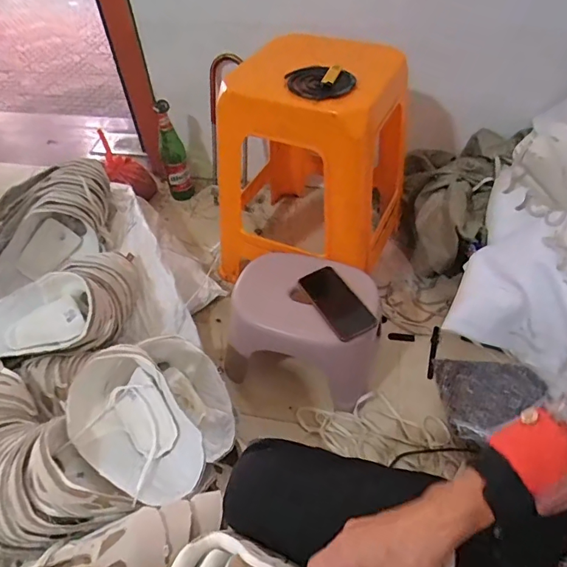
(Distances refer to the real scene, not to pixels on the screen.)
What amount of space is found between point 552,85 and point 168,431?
134.2cm

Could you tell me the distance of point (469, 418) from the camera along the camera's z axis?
2.664ft

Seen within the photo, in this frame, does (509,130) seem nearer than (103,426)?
No

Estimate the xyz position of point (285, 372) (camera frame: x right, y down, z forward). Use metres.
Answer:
(0.005, 0.194, 0.988)

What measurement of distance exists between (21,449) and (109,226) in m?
0.643

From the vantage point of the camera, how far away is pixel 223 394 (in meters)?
0.733

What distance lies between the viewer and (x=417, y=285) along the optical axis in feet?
3.647

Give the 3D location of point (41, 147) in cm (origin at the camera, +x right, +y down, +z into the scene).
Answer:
(-95.0, -53.2, 176.2)

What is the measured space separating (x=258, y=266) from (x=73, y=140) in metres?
1.239

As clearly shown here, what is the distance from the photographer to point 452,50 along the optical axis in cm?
109.6

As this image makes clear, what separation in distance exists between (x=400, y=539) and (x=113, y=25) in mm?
1254

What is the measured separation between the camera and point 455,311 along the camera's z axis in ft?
2.986

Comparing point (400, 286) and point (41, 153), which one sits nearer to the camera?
point (400, 286)

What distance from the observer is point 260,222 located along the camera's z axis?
1329mm

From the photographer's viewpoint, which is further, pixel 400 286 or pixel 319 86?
pixel 400 286

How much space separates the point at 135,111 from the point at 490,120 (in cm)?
111.2

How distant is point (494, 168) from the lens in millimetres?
1128

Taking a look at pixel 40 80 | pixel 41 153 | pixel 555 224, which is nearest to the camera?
pixel 555 224

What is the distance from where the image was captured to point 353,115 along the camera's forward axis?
75.5cm

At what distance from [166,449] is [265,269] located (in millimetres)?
393

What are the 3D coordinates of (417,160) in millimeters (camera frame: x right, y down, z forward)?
(371, -341, 1254)

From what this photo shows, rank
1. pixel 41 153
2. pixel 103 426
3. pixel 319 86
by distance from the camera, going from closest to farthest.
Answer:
pixel 103 426 < pixel 319 86 < pixel 41 153

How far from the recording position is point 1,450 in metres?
0.655
